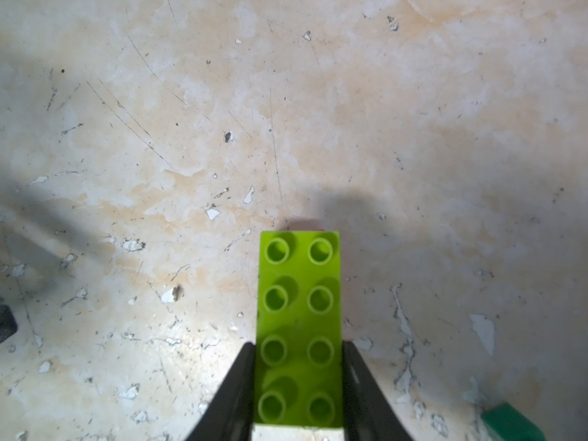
How far away from the viewer does the lime brick located at x=300, y=290 sit, in mm? Roughly is fine. -> Around 87 mm.
Is the spot at x=293, y=28 more in the foreground than the spot at x=481, y=286? -> No.
So how far away from us is the spot at x=76, y=243 in this picture, in mm? Roughly is fine. -> Around 155 mm.
Depth estimate for the spot at x=531, y=219, please. In mm, please. Roughly is fine. -> Around 134 mm.
Where along the depth axis is the spot at x=24, y=260, counting from the camera, in mm? Roughly is fine. -> Around 157 mm.
